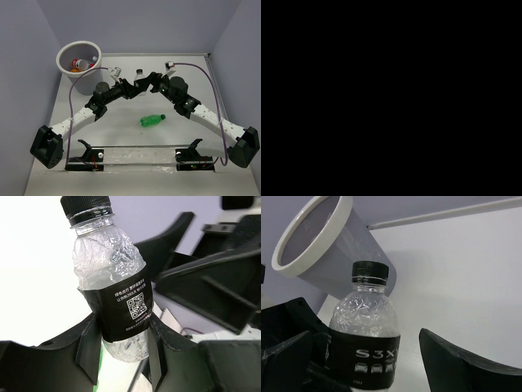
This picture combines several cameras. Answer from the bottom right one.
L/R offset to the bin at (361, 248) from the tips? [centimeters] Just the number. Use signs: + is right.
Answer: -1.7
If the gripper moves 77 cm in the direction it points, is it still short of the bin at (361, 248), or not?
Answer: no
